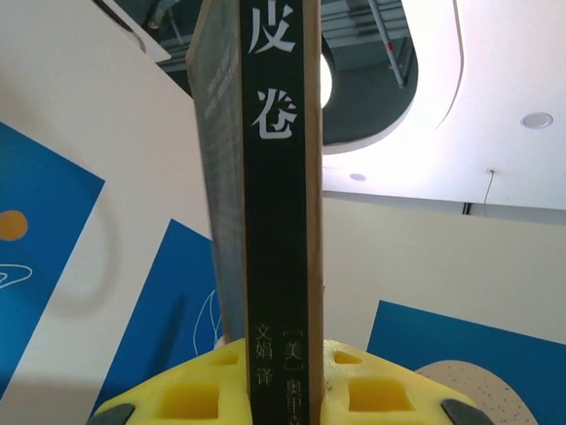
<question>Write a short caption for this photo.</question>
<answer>Book held in a yellow gripper</answer>
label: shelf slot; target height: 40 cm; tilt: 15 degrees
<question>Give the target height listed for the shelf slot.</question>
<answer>40 cm</answer>
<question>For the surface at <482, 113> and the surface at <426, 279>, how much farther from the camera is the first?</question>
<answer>My estimate is 142.0 centimetres.</answer>
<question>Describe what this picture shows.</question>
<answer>A book with a black spine and white Chinese characters stands upright between yellow gripper fingers, with a white ceiling and blue-and-white decorated walls behind it.</answer>
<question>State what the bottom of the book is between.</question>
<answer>Two yellow gripper fingers</answer>
